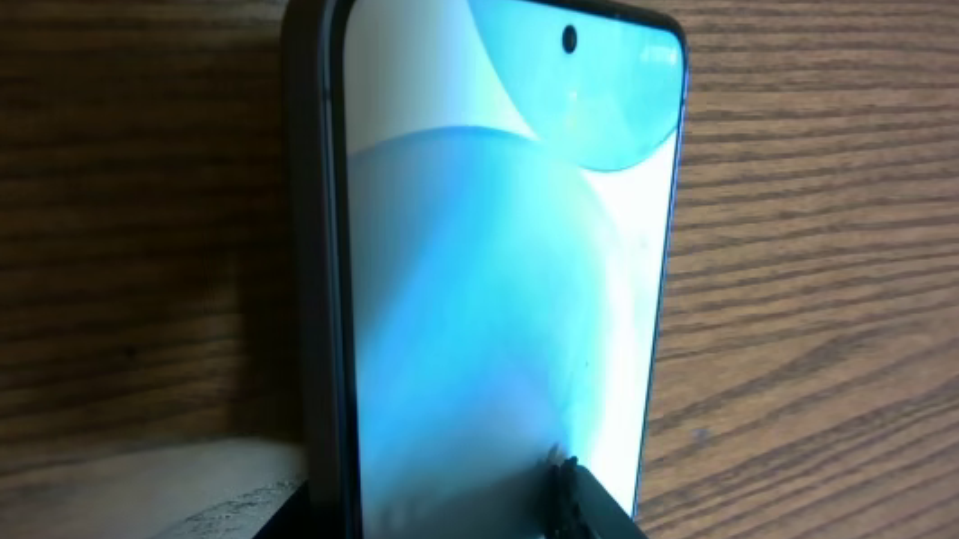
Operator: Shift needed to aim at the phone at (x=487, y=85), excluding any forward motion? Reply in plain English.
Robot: 0.7 centimeters right and 6.4 centimeters up to line up with the phone at (x=487, y=85).
